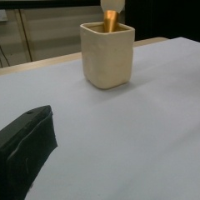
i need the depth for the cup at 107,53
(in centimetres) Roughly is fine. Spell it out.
Thirty-one centimetres.

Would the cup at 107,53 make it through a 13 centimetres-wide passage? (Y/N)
Y.

